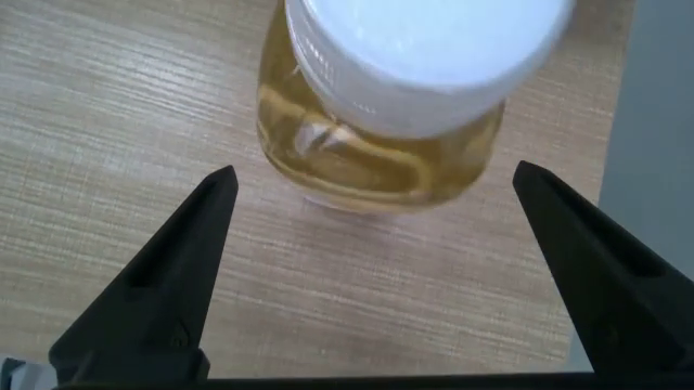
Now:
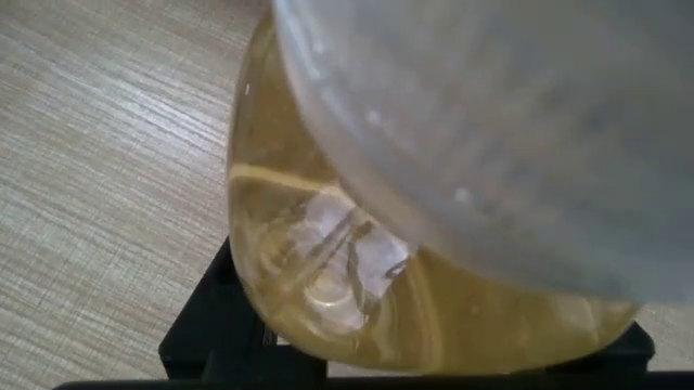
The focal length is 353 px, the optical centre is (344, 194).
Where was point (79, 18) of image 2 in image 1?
out of view
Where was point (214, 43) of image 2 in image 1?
out of view
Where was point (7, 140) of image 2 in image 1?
out of view
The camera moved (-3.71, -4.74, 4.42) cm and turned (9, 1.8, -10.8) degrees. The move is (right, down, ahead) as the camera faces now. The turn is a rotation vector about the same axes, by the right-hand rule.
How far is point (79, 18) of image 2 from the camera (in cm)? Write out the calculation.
Same point in image 1: out of view, so can't triangulate
Depth: about 21.7 cm
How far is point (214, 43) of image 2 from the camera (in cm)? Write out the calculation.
Same point in image 1: out of view, so can't triangulate
Depth: about 22.4 cm
